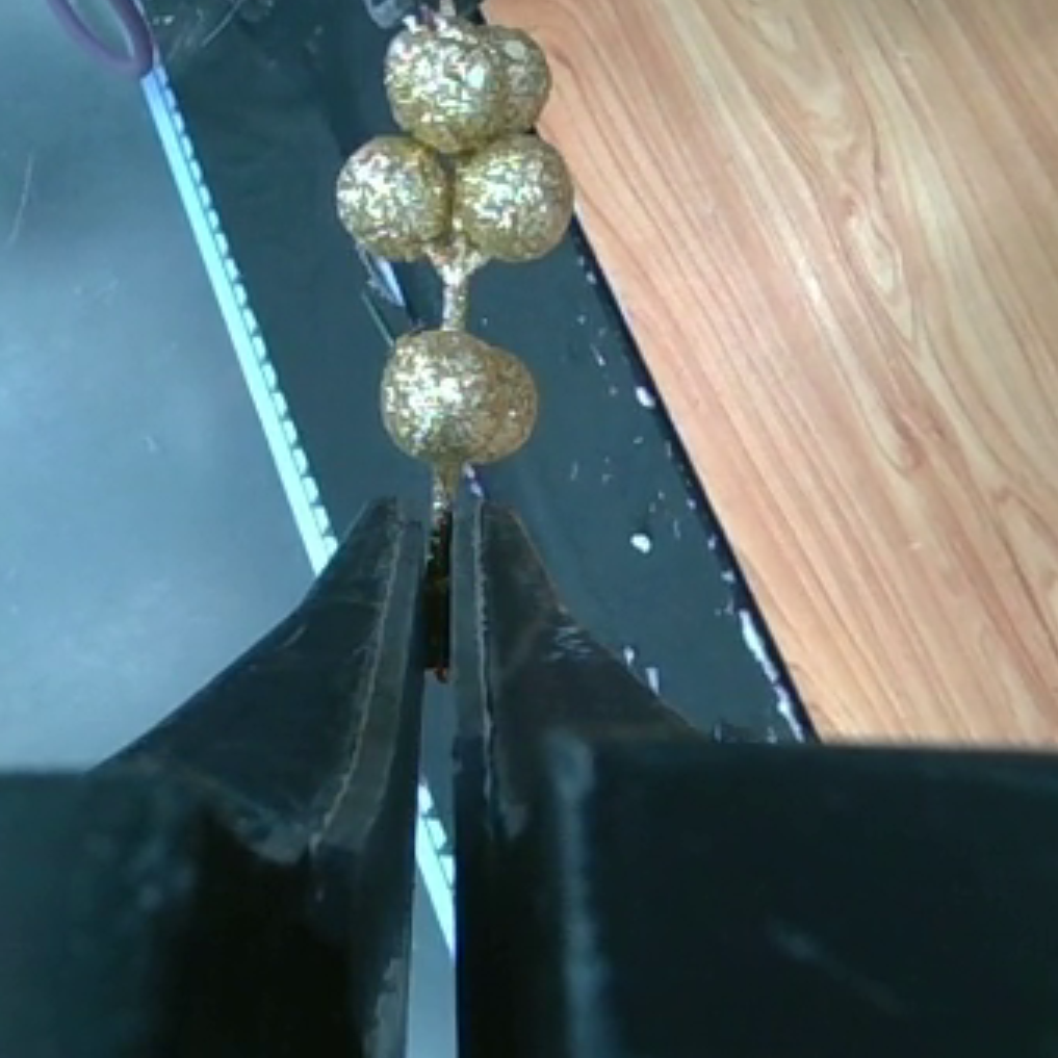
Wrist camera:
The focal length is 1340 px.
How far should the jaws open to grab the gold ball ornament at pixel <460, 391>? No need to be exact.
15 mm
What's the distance to the gold ball ornament at pixel <460, 391> from the camera position?
A: 131 mm
B: 78 mm
A
